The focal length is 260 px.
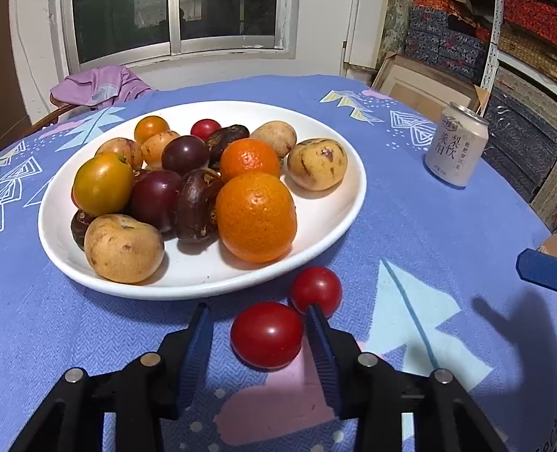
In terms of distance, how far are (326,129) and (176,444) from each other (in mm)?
263

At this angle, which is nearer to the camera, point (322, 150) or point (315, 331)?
point (315, 331)

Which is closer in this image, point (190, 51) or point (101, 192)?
point (101, 192)

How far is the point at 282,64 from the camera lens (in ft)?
3.857

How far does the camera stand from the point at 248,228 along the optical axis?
0.121 m

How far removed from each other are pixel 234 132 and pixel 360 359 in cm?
19.6

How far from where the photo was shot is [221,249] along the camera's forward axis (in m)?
0.156

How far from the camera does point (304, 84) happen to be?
47.2cm

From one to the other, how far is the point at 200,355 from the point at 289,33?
58.36 inches

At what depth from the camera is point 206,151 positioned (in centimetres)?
18.6

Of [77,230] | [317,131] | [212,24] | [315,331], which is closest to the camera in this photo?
[315,331]

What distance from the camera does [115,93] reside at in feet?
2.352

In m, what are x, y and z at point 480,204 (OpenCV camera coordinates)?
(0.246, -0.031, 0.249)

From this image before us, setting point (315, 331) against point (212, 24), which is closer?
point (315, 331)

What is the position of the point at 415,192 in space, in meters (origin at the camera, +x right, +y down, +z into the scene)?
(0.141, -0.036, 0.243)

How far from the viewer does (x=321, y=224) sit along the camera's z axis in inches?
6.69

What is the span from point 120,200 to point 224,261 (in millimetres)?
71

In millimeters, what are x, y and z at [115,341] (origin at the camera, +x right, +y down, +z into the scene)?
(-88, 62, 112)

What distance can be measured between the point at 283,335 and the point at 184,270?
0.071 meters

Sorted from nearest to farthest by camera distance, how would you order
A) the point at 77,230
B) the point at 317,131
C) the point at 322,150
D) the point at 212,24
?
1. the point at 77,230
2. the point at 322,150
3. the point at 317,131
4. the point at 212,24

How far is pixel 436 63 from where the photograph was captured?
39.64 inches

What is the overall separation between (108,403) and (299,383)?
0.286ft

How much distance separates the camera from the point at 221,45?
109.5cm
